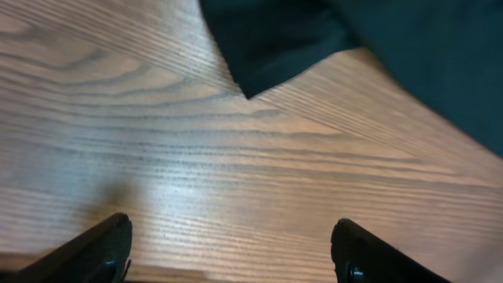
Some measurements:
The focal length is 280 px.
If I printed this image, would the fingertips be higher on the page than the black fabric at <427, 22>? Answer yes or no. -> no
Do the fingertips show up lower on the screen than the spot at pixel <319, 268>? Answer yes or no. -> no
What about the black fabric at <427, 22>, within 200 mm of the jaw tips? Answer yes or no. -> no
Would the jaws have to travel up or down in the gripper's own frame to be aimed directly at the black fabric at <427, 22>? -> up
